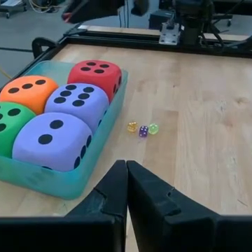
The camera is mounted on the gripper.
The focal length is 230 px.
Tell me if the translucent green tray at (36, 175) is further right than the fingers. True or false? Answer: false
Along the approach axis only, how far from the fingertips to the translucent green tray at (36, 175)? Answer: 13.4 centimeters
